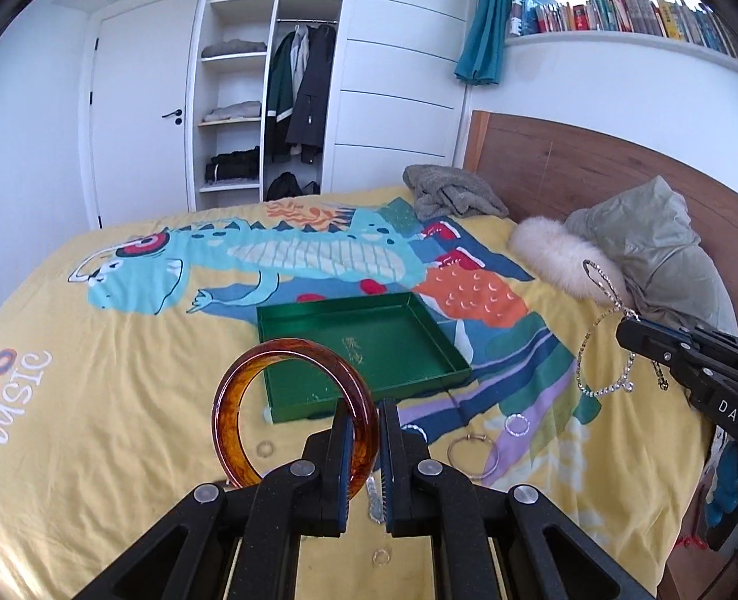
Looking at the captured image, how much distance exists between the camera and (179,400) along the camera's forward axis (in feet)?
1.205

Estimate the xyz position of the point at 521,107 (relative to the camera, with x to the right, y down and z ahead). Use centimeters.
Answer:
(66.3, -86.0, 105.7)

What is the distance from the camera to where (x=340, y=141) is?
146.5cm

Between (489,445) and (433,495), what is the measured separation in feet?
1.204

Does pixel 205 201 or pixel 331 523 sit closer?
pixel 331 523

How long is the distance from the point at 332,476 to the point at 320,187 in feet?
5.469

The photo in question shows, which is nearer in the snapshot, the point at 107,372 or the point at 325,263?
the point at 107,372

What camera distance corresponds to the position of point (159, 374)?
1.296 feet

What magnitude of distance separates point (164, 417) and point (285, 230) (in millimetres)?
682

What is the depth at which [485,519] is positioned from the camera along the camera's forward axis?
0.197ft

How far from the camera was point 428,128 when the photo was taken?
1517 millimetres

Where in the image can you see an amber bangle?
(293, 410)

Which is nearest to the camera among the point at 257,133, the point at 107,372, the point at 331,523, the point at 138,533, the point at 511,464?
the point at 331,523

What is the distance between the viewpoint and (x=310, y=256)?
750 millimetres

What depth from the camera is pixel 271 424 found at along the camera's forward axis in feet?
1.204

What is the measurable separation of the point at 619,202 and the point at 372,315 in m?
0.565

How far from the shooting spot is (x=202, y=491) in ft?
0.202

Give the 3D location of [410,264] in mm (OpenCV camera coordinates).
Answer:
(105, -92, 787)
